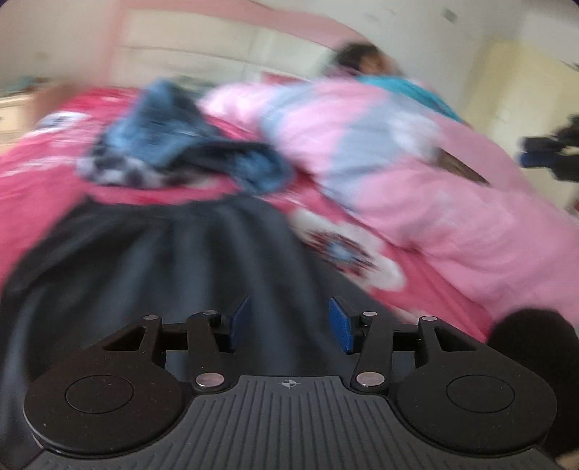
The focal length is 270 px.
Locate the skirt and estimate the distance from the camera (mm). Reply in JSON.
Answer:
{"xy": [174, 260], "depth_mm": 299}

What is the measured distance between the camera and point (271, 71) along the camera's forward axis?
40.03 inches

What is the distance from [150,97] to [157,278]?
426 mm

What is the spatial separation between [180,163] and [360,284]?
0.39 meters

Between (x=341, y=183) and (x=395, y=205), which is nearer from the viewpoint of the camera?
(x=395, y=205)

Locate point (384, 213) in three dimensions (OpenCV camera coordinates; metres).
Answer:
(0.178, -0.046, 0.491)

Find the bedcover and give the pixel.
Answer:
[43,174]

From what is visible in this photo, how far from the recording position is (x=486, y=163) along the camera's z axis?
48.7cm

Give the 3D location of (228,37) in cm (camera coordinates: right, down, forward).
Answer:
(-26.1, -84.5, 88.4)

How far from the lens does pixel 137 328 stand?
0.08 metres

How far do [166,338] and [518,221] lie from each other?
507 mm

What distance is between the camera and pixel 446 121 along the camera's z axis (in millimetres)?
515

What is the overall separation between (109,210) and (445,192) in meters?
0.55

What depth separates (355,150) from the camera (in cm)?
53.1

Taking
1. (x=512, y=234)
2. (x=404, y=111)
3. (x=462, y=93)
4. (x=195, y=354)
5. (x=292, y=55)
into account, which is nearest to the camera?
(x=195, y=354)

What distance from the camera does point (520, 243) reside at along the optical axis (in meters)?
0.34

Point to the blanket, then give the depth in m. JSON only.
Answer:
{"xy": [452, 203], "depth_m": 0.411}

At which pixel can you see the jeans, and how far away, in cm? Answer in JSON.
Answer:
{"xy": [174, 141], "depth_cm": 46.0}

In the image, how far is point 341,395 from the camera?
2.24 inches

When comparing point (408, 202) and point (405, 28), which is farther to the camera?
point (405, 28)

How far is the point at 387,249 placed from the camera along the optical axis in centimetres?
50.8
